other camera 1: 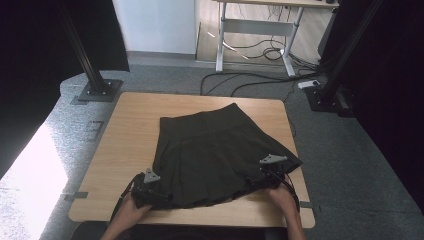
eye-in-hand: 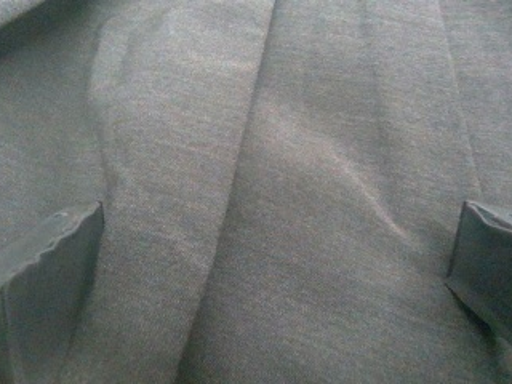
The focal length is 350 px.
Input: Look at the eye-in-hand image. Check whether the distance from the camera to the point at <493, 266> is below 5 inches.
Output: Yes.
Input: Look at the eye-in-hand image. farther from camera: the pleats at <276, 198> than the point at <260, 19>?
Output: No.
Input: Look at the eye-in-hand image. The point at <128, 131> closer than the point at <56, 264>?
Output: No.
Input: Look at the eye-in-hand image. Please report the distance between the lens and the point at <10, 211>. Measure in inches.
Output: The range from the camera to the point at <10, 211> is 3.7 inches.
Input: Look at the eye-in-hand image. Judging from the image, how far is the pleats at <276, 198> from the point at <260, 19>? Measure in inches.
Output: From the pleats at <276, 198> to the point at <260, 19> it is 3.0 inches.
